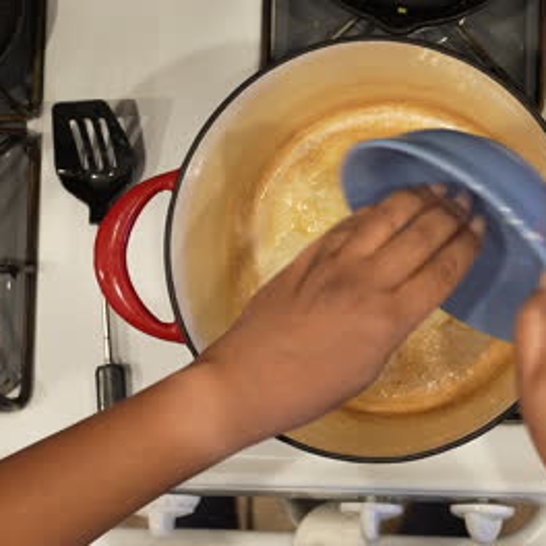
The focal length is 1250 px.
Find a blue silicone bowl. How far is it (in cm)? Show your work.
Position in the image: (491, 201)
Endpoints: (398, 137), (538, 284)
Span in the image = √((538 - 398)² + (284 - 137)²) = 203 px
True span ≈ 11.3 cm
Depth = focal length × true span / span in the image = 1250 × 11.3 / 203 = 69.6 cm
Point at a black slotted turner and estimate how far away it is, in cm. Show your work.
Position in the image: (98, 189)
Endpoints: (85, 102), (110, 404)
Span in the image = √((110 - 85)² + (404 - 102)²) = 303 px
True span ≈ 20.4 cm
Depth = focal length × true span / span in the image = 1250 × 20.4 / 303 = 84.2 cm
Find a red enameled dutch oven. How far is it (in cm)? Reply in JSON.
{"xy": [274, 152], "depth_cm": 88.1}
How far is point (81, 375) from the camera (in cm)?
87.3
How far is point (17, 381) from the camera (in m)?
0.88
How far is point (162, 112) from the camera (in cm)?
87.0
